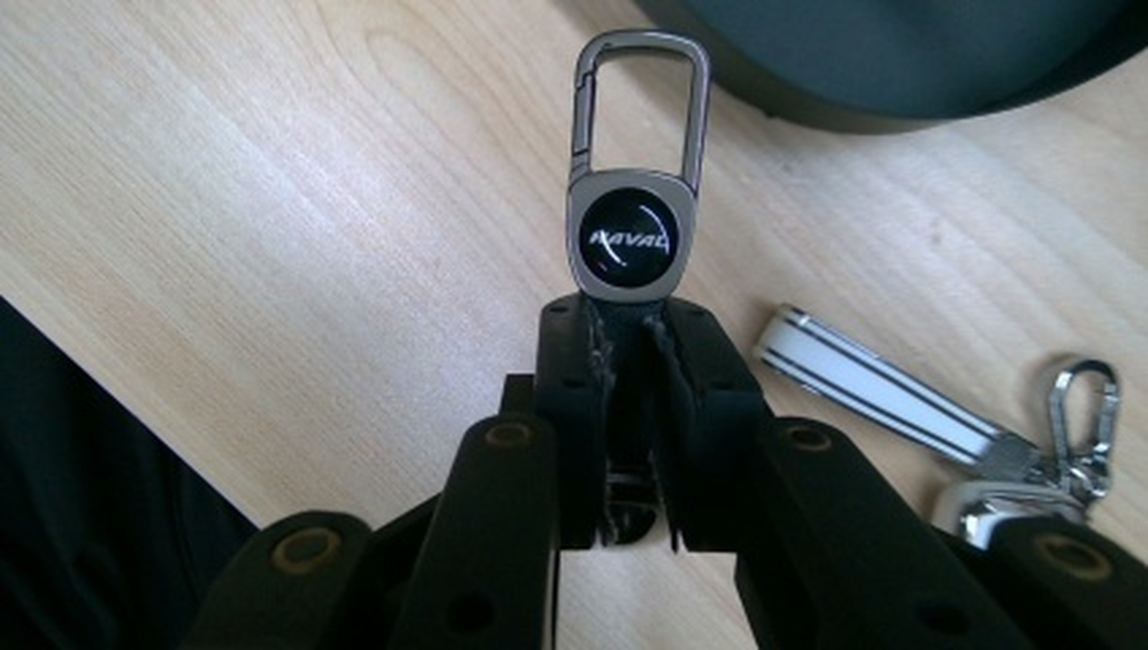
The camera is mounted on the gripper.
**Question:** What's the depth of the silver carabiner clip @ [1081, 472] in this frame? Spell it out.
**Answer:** seven inches

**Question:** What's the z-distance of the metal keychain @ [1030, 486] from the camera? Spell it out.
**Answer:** seven inches

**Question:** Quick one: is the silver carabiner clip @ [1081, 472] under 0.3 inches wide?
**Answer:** no

